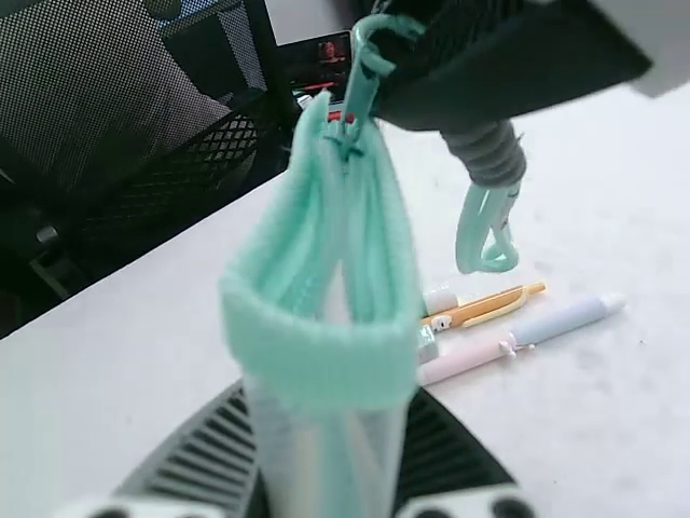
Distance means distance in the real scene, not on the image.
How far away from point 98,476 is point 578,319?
31.7 cm

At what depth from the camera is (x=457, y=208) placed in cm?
40.8

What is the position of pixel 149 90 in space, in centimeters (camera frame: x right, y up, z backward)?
(-27.4, 23.4, -67.7)

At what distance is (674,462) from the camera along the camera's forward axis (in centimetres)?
22.7

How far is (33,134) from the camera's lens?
59.5 centimetres

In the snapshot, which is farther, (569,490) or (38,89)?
(38,89)

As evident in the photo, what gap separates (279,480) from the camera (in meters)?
0.117

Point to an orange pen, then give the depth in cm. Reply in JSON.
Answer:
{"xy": [485, 305], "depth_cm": 31.6}

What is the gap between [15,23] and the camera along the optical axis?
542mm

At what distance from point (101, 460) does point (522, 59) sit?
0.351m

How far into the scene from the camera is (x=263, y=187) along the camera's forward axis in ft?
1.749

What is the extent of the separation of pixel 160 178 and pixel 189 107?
115mm

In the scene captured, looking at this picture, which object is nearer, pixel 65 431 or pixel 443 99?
pixel 443 99

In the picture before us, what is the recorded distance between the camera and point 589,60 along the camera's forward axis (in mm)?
83

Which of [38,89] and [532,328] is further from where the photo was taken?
[38,89]

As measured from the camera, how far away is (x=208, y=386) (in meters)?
0.346

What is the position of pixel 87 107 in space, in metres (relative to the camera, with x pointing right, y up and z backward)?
(-0.332, 0.195, -0.627)

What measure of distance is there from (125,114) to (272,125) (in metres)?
0.237

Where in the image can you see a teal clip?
(485, 231)
